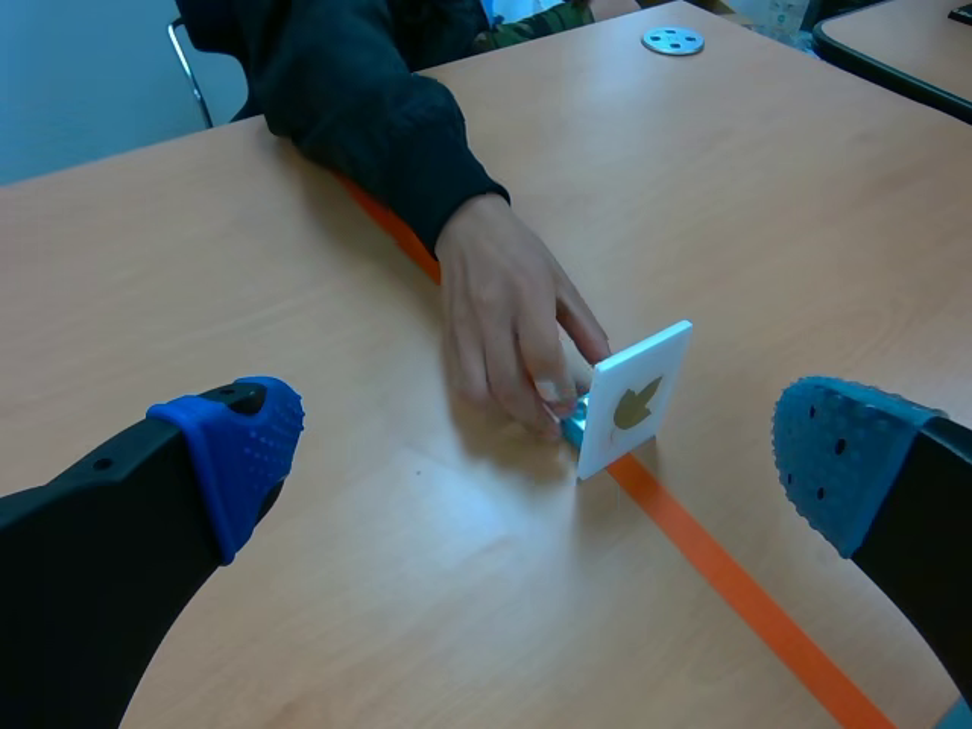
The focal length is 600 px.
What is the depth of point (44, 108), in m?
0.892
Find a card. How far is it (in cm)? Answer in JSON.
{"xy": [632, 386], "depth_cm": 29.0}
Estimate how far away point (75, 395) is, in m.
0.355
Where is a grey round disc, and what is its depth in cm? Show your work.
Location: (670, 38)
Edges: (643, 41), (703, 41)
Apparent span = 703 - 643 = 60 px
True span ≈ 6.8 cm
Distance from the camera = focal length * true span / apparent span = 600 * 6.8 / 60 = 68.0 cm
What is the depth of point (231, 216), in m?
0.461
